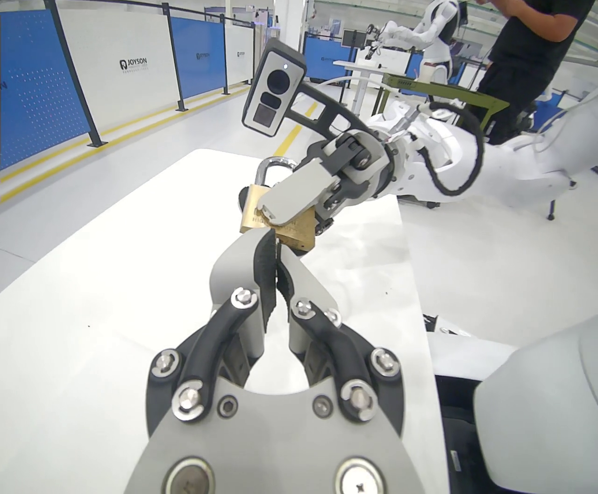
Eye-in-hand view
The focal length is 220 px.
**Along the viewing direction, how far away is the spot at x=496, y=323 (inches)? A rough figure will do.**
about 42 inches

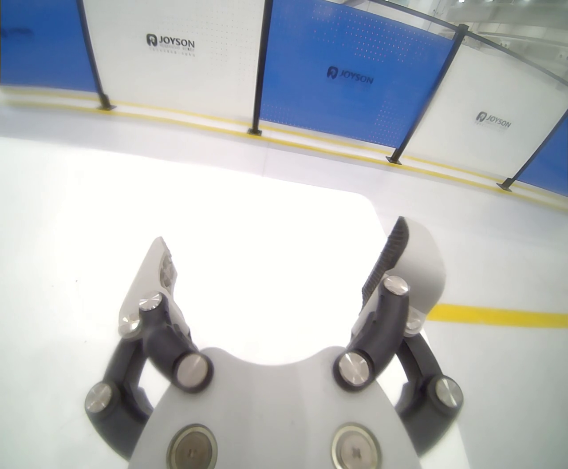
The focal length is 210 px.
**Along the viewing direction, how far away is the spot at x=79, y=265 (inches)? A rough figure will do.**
about 9 inches

